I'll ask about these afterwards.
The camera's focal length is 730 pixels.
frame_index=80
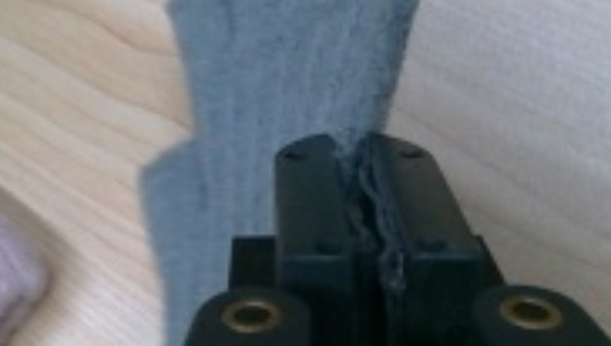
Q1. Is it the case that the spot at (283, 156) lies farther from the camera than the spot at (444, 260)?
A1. yep

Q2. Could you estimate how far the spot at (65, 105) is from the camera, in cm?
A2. 20.7 cm

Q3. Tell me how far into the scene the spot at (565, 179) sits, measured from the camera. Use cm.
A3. 17.7 cm

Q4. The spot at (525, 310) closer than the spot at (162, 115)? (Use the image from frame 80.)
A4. yep

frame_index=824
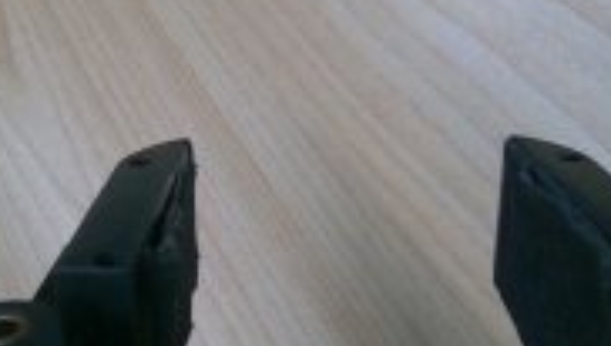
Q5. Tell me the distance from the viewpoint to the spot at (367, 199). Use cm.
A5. 15.6 cm

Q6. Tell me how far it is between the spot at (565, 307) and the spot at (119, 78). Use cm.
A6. 12.9 cm

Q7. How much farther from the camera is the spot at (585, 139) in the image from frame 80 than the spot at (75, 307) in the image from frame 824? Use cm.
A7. 10.9 cm

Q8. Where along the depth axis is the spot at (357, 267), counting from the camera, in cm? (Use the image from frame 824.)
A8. 15.1 cm

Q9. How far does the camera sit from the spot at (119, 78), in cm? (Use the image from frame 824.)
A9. 17.9 cm

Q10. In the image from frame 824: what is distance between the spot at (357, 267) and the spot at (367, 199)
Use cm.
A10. 1.5 cm

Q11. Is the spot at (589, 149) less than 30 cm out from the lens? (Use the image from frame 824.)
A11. yep

